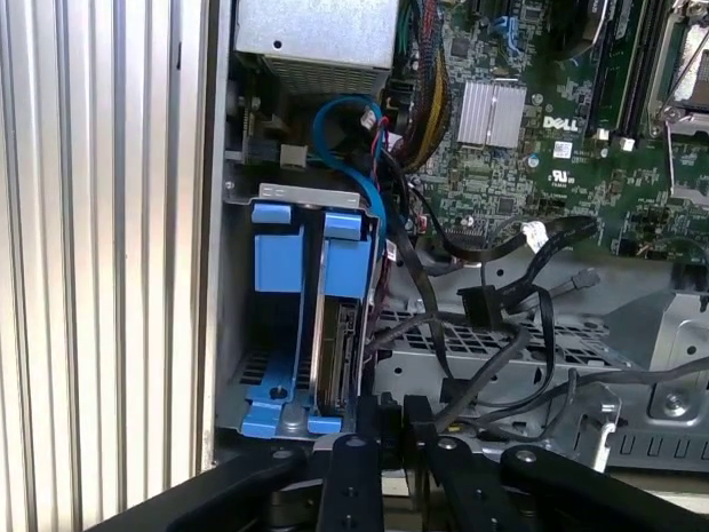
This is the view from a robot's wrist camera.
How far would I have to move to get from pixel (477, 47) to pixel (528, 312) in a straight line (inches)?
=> Roughly 8.1 inches in a straight line.
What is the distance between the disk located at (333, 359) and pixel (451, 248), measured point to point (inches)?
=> 5.9 inches or so.
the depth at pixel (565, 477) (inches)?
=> Estimated at 3.6 inches.
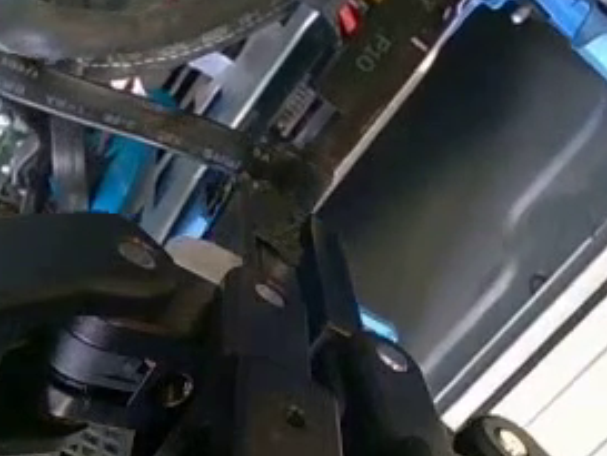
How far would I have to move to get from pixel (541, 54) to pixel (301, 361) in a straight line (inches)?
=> Roughly 6.1 inches in a straight line.
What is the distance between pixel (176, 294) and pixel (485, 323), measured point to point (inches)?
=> 4.0 inches or so.
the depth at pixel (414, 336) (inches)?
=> Estimated at 8.3 inches.
